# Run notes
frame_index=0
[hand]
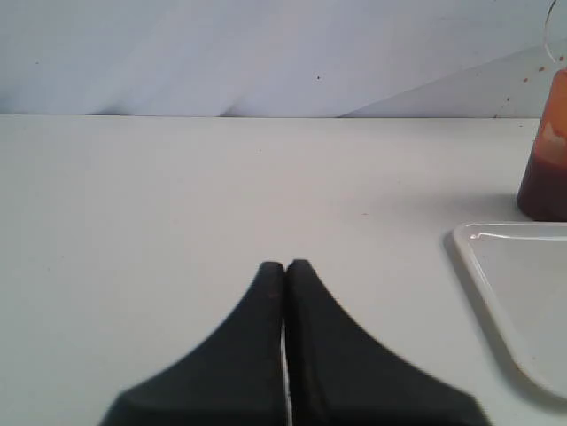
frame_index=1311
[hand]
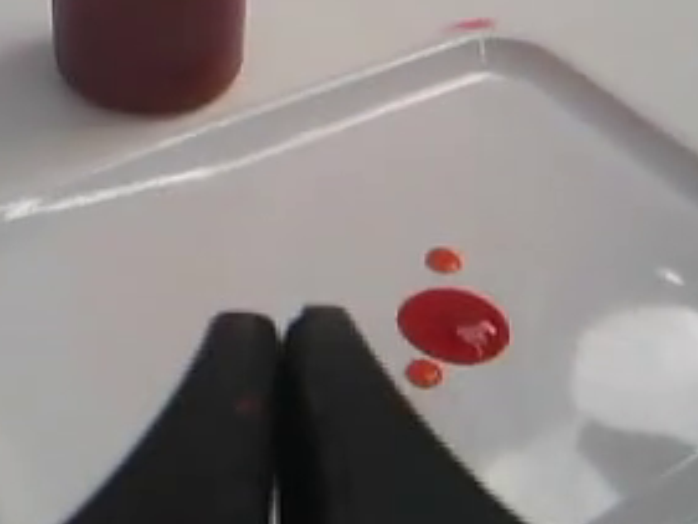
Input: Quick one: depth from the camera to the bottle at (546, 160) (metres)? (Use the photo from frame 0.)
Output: approx. 0.440 m
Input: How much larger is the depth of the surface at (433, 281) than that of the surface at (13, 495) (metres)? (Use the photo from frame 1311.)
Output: approx. 0.070 m
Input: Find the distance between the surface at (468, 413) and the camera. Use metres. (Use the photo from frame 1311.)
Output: approx. 0.339 m
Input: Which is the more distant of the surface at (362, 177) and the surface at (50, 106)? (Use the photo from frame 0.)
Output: the surface at (50, 106)
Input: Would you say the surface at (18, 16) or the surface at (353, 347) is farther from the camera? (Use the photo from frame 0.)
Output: the surface at (18, 16)
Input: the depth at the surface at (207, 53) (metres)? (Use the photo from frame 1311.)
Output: approx. 0.411 m
